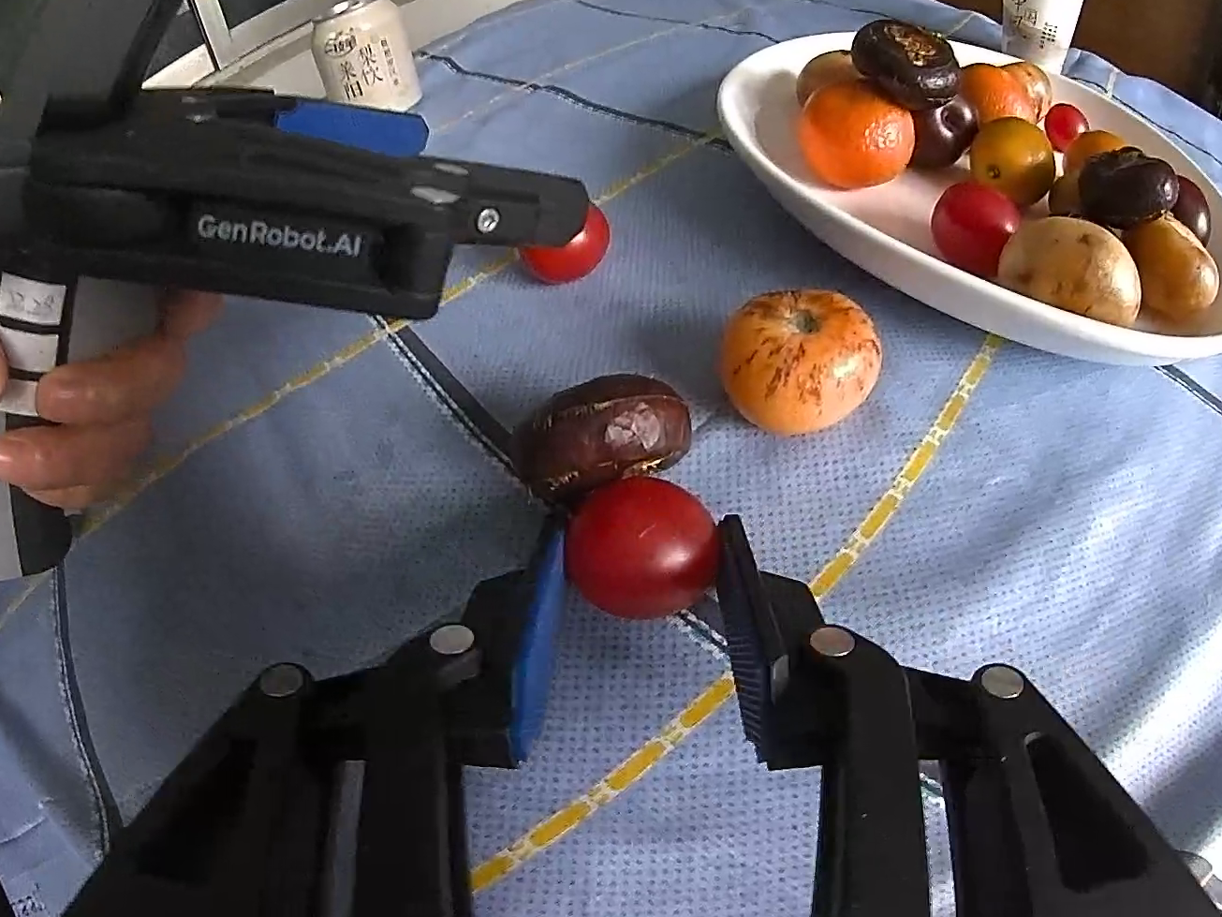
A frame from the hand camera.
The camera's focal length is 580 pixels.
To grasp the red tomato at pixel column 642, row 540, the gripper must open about 3.1cm.
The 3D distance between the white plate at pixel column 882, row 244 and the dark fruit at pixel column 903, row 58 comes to 8.6cm.
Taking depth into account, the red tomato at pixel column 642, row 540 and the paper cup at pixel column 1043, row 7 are 46.4cm apart.
